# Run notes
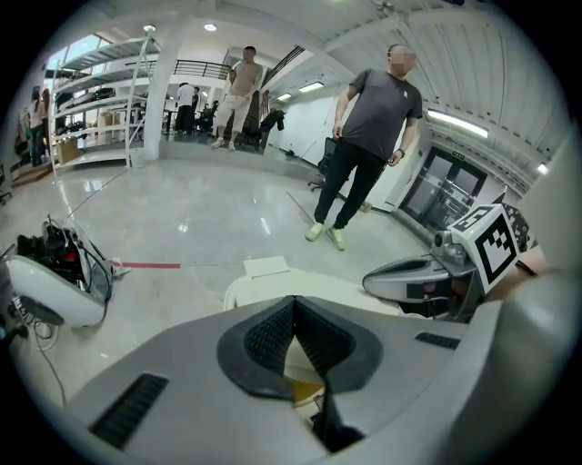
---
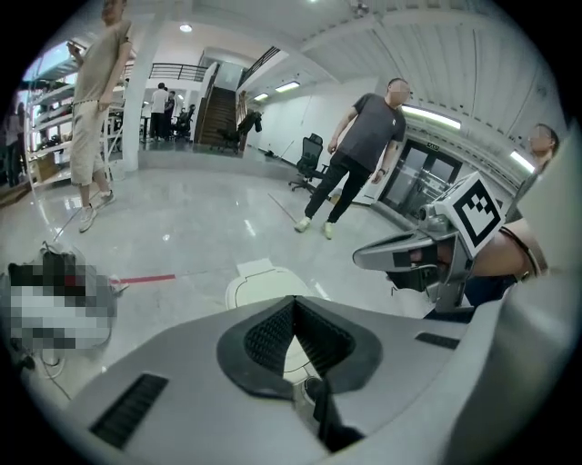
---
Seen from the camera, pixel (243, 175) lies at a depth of 2.442 metres.
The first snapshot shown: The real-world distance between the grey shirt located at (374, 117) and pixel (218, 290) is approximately 1.507 metres.
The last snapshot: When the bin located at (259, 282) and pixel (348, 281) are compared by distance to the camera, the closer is the bin located at (259, 282).
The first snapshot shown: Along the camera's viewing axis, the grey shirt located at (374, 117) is 0.752 metres out.
